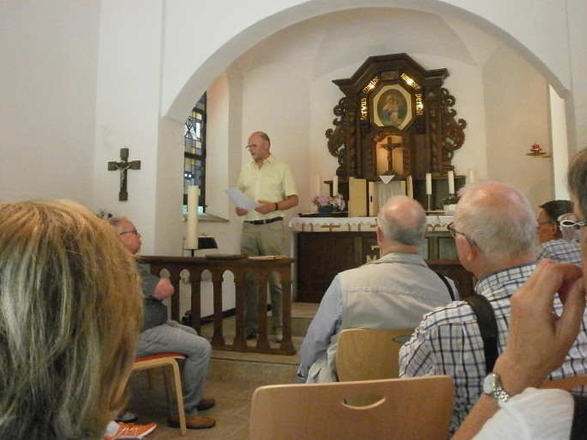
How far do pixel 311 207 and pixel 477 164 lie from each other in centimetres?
244

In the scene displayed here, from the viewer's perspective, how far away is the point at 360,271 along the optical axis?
2.02m

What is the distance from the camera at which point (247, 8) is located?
4265 mm

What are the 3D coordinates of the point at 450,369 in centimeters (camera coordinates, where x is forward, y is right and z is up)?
(136, 43, -41)

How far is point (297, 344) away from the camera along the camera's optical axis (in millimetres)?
4387

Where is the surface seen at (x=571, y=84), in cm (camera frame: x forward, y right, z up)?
(348, 194, 95)

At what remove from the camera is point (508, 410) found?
64 centimetres

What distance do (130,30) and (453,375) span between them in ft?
14.1

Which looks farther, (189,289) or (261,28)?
(189,289)

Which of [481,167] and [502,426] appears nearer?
[502,426]

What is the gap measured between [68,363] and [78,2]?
4533 mm

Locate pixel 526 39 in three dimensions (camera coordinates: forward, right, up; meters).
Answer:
(3.61, 1.69, 1.31)

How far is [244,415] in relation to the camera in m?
3.19

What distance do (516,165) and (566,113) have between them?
115 inches

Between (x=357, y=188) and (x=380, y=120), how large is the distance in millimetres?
1197

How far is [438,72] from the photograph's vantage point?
7099mm

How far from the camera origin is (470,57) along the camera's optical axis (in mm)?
7048

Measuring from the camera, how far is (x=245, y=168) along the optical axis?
16.9ft

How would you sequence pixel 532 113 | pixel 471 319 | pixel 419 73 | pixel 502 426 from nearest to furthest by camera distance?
1. pixel 502 426
2. pixel 471 319
3. pixel 532 113
4. pixel 419 73

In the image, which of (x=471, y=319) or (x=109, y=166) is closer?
(x=471, y=319)

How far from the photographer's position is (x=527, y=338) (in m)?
0.88

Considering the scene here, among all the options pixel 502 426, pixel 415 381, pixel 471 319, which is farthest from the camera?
pixel 471 319

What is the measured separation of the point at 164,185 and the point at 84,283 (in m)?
3.95
